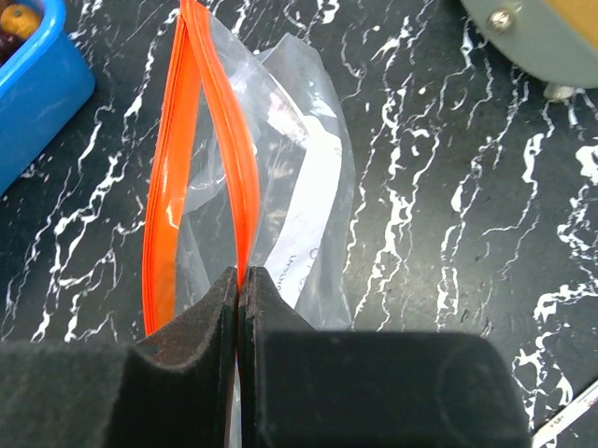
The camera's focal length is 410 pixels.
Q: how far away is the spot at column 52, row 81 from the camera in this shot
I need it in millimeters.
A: Somewhere near 393 millimeters.
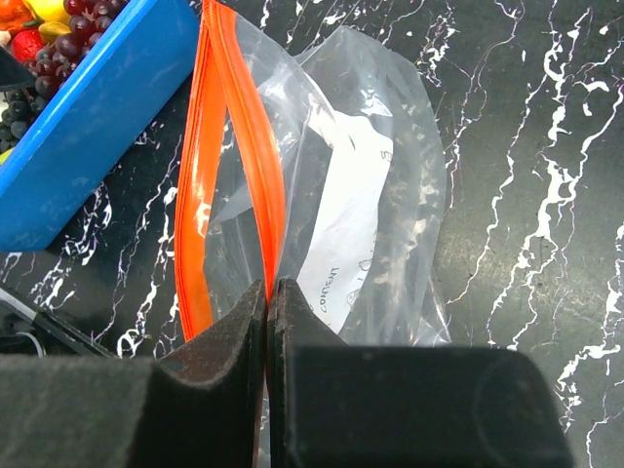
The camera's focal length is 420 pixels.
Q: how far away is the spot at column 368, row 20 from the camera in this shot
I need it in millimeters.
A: Somewhere near 417 millimeters.
